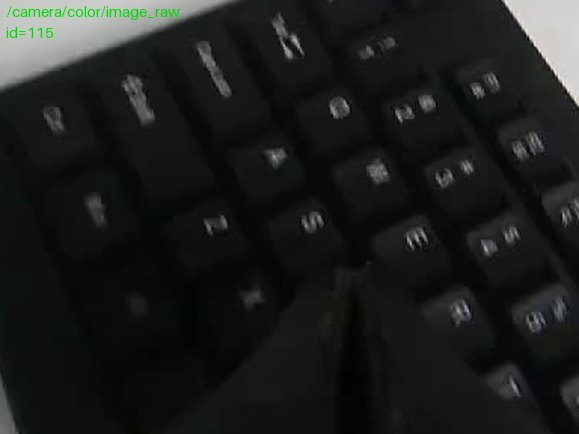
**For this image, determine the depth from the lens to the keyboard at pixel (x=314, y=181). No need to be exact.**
17 centimeters

